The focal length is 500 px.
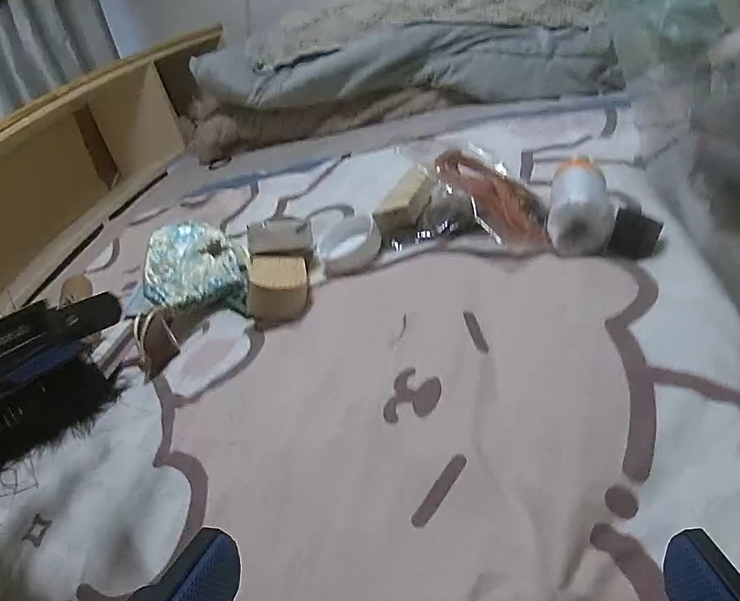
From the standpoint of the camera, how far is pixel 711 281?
24.0cm

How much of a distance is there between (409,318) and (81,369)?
0.891 feet

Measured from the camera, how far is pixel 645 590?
120 millimetres

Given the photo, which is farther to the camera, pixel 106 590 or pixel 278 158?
pixel 278 158

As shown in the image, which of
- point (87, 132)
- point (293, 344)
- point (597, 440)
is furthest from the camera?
point (87, 132)

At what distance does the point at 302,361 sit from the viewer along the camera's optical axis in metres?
0.304

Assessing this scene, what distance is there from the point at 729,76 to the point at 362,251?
0.904 feet

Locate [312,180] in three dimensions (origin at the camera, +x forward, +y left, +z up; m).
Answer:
(0.605, 0.073, 0.148)

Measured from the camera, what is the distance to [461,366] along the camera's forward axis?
24.6cm

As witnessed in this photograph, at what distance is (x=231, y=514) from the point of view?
21.6cm

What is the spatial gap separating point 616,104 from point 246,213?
454 millimetres

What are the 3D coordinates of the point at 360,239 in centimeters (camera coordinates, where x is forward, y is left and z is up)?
(39.4, 0.8, 4.8)

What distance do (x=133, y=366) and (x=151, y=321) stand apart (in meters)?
0.055

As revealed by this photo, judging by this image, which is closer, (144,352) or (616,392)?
(616,392)

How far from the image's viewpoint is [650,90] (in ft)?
0.985

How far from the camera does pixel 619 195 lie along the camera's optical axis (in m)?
0.354

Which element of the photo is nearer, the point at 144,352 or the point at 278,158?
the point at 144,352

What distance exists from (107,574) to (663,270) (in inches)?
14.11

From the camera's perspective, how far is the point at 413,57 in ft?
2.566

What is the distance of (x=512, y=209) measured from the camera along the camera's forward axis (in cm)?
34.3

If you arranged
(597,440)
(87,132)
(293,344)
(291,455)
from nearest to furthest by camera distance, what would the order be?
(597,440) < (291,455) < (293,344) < (87,132)

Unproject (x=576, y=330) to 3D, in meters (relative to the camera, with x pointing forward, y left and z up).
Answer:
(0.242, -0.106, -0.013)

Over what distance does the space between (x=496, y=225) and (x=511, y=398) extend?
16.3cm
